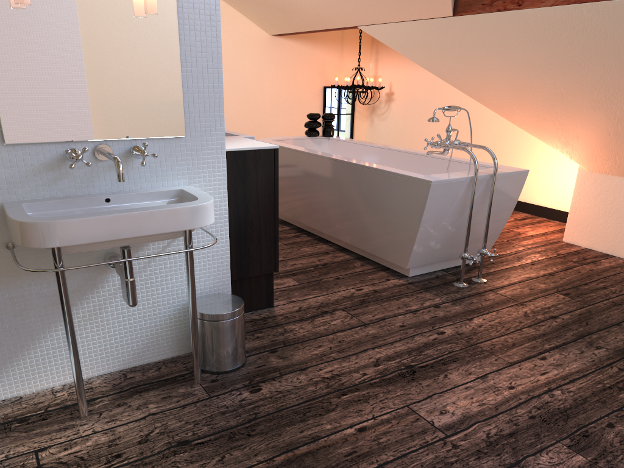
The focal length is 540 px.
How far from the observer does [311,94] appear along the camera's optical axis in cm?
622

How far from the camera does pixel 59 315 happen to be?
2.02m

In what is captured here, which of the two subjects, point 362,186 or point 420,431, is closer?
point 420,431

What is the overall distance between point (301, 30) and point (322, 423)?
431 cm

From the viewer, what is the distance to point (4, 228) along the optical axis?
1825 mm

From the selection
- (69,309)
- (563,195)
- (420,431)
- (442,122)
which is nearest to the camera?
(69,309)

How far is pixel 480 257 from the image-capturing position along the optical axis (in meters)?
3.24

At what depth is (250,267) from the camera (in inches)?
106

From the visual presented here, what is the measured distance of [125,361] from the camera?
7.36ft

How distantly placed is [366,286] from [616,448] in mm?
1587

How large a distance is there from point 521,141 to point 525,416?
3526mm

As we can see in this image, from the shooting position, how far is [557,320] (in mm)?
2768

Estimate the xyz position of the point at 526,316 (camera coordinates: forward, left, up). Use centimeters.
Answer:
(281, -112, -32)

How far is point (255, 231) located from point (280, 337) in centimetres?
53

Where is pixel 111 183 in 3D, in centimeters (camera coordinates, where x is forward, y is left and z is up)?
(196, 73, 26)

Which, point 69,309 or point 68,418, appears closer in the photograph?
point 69,309

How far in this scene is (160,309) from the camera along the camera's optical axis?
2239 mm

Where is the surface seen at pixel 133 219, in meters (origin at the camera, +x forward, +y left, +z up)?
(1.70, 0.56, 0.12)

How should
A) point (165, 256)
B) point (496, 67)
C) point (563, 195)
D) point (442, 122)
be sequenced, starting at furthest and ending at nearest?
point (442, 122) > point (563, 195) > point (496, 67) > point (165, 256)

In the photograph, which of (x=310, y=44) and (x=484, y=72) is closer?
(x=484, y=72)

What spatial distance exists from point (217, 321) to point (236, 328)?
93 millimetres

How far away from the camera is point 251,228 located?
2.62 meters

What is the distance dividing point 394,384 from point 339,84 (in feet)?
16.1
